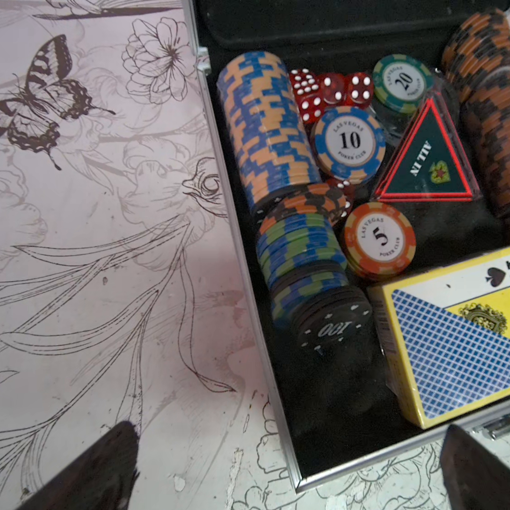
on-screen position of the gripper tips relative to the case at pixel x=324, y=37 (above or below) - below
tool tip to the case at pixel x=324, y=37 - 0.188m
